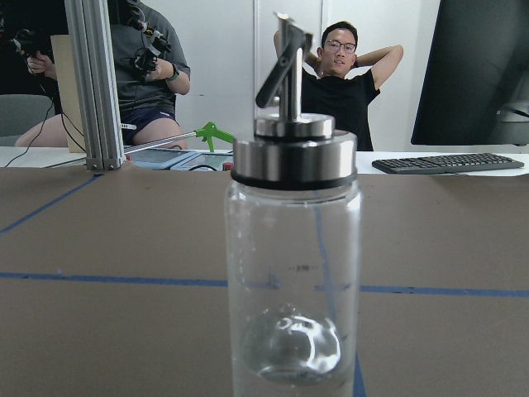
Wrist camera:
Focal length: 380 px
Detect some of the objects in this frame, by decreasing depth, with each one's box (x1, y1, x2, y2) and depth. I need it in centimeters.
green grabber tool: [194, 122, 233, 152]; 126.8 cm
black keyboard: [372, 153, 524, 175]; 114.9 cm
black monitor: [411, 0, 529, 146]; 77.6 cm
clear glass oil bottle: [226, 180, 361, 397]; 14.5 cm

